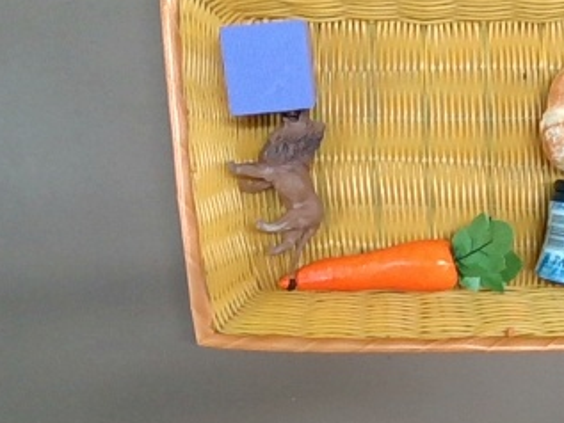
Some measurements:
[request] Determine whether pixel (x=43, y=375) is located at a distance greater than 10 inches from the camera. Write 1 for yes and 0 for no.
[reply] 1
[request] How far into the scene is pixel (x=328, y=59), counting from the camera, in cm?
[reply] It's about 55.2 centimeters away.
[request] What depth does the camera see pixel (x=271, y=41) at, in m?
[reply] Maybe 0.494 meters.
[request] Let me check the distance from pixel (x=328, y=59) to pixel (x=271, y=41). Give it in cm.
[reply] Just about 7.2 centimeters.
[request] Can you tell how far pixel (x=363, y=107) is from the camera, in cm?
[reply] Estimated at 55.0 centimeters.
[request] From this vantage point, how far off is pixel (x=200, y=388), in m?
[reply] Somewhere near 0.594 meters.
